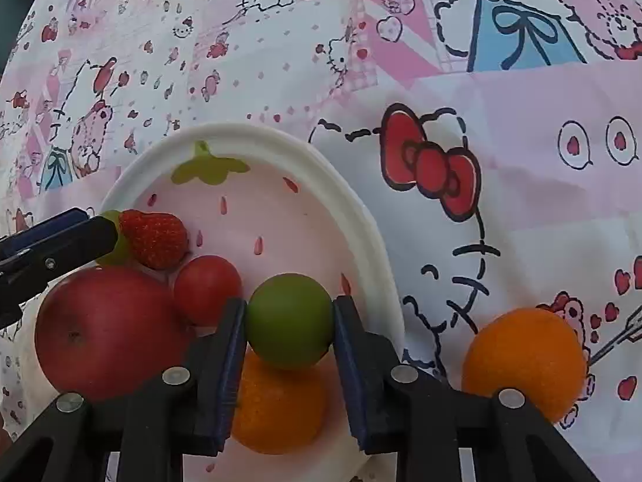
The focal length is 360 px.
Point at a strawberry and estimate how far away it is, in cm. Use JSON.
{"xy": [156, 237], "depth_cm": 17.4}
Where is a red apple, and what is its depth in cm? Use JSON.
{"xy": [111, 327], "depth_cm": 13.7}
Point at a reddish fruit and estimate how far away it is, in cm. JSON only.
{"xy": [208, 280], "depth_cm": 15.6}
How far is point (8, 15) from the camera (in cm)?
34.6
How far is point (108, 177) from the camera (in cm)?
21.9
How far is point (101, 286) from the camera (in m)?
0.147
